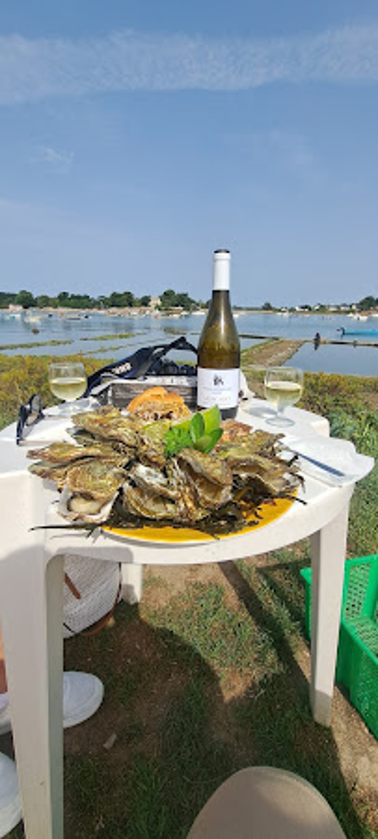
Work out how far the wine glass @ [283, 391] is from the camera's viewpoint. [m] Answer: Roughly 0.88 m.
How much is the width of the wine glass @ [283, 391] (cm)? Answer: Roughly 7 cm.
